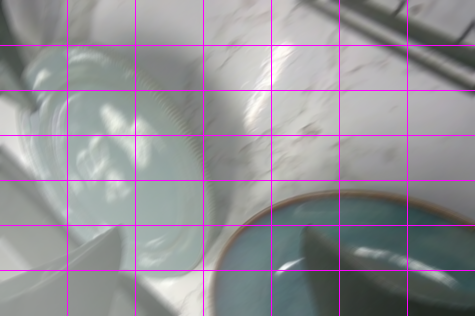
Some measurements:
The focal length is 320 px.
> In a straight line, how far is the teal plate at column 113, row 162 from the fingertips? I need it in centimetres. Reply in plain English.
Straight-line range from the fingertips to the teal plate at column 113, row 162: 16.5 cm.
